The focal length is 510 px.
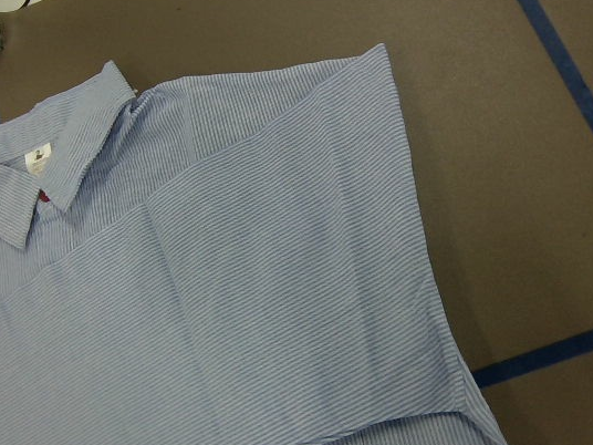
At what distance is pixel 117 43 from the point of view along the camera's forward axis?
408 millimetres

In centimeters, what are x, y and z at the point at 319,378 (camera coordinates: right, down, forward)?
(1.3, 9.1, 29.6)

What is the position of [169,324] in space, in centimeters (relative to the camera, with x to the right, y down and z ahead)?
(-8.4, 6.8, 33.9)

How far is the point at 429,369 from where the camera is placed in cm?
27.6

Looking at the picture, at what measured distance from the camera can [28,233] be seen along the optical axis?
0.389 m

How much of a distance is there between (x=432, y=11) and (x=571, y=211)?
154 mm

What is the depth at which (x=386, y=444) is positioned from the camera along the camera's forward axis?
0.278m

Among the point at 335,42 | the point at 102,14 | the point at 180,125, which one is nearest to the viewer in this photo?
the point at 335,42

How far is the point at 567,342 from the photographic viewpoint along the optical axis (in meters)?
0.268

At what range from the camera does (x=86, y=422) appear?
1.119 ft

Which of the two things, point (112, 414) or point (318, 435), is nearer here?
point (318, 435)

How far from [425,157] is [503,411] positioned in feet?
0.491

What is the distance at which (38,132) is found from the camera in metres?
0.411

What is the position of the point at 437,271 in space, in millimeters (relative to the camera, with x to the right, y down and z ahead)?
(82, 29, 296)

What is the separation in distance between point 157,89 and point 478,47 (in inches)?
8.83

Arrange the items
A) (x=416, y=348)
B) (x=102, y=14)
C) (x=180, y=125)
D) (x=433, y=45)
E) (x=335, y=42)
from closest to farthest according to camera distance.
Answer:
(x=416, y=348)
(x=433, y=45)
(x=335, y=42)
(x=180, y=125)
(x=102, y=14)

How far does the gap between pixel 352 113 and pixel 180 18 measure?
0.542 ft

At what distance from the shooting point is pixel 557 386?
0.265 m

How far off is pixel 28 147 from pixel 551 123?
0.380m

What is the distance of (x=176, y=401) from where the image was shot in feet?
1.062

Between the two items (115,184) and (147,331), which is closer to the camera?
(147,331)

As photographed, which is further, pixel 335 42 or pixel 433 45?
pixel 335 42
